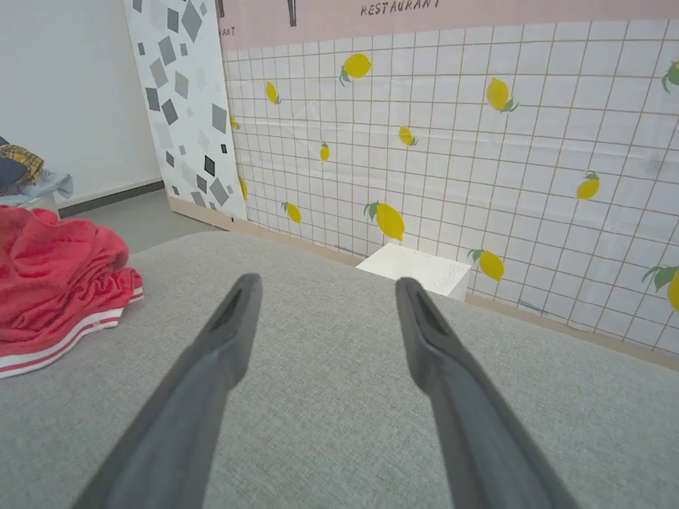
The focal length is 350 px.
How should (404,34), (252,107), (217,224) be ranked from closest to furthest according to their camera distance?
1. (404,34)
2. (252,107)
3. (217,224)

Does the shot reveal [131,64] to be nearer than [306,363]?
No

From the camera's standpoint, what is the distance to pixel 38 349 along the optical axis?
9.70 inches

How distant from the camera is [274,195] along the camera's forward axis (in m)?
1.14

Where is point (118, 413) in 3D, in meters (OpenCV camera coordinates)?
(-0.142, 0.103, 0.214)

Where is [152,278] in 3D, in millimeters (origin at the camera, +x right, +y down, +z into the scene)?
(-210, 28, 379)

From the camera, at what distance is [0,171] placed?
0.99m

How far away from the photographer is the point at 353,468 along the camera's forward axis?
0.18 metres

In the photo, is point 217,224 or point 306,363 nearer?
point 306,363

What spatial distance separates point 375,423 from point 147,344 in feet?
0.63

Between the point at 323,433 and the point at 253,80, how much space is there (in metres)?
1.02

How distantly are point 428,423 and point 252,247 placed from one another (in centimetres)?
32.2

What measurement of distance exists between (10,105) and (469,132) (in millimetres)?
1770

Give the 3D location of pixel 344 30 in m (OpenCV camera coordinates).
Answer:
(0.013, -0.505, 0.780)

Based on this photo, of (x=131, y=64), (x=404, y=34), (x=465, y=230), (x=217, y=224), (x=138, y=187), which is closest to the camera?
(x=404, y=34)

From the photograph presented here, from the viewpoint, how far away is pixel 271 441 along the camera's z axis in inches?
7.80

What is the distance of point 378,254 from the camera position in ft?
2.95

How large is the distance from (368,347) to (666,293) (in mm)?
660

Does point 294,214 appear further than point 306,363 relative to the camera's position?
Yes

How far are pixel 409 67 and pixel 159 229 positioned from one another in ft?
3.96

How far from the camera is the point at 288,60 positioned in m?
0.90

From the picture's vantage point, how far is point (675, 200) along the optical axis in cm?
57.8

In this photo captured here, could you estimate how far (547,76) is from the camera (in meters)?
0.61
